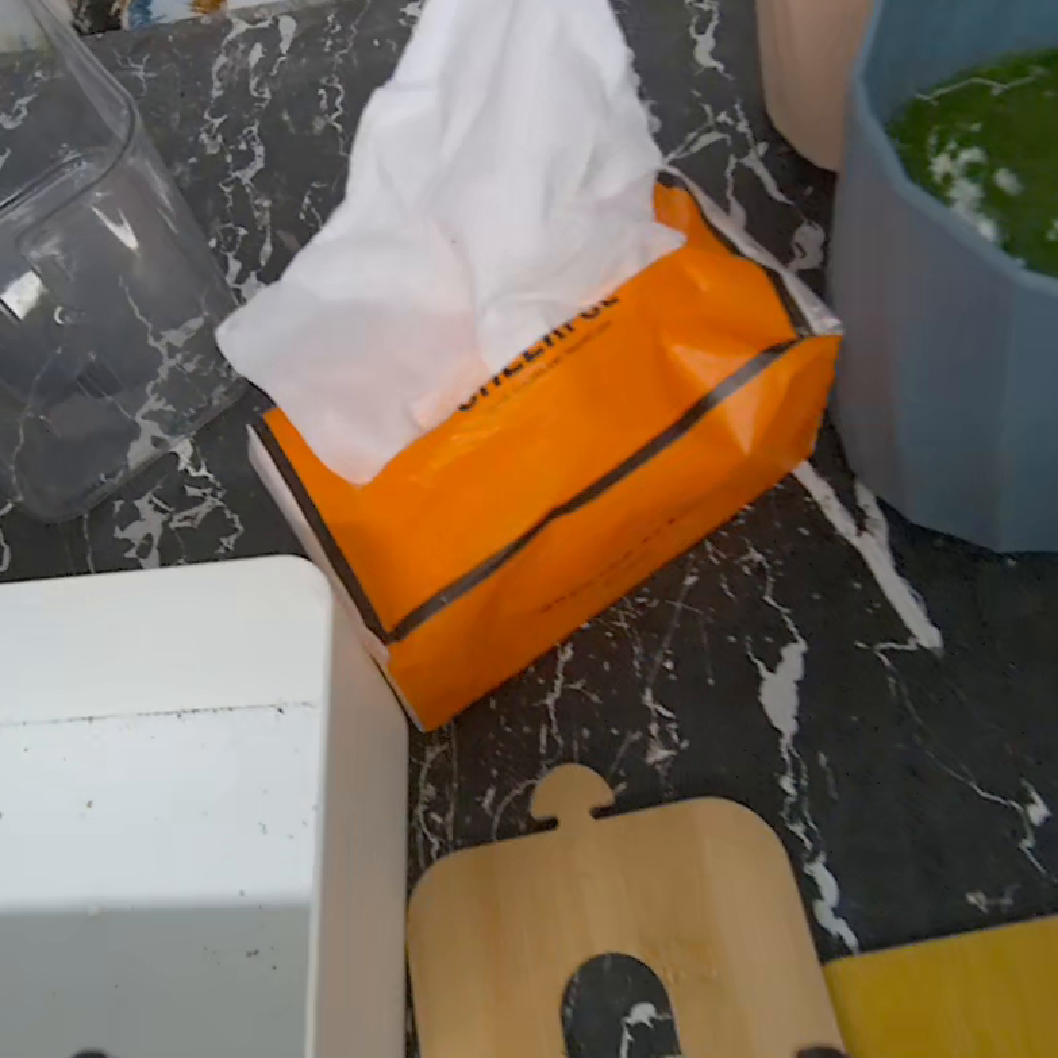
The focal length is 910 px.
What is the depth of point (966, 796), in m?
0.261
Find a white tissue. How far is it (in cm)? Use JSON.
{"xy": [491, 223], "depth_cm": 23.4}
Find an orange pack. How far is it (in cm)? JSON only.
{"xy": [653, 415], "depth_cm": 24.3}
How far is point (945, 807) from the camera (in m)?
0.261
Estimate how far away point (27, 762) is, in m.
0.318
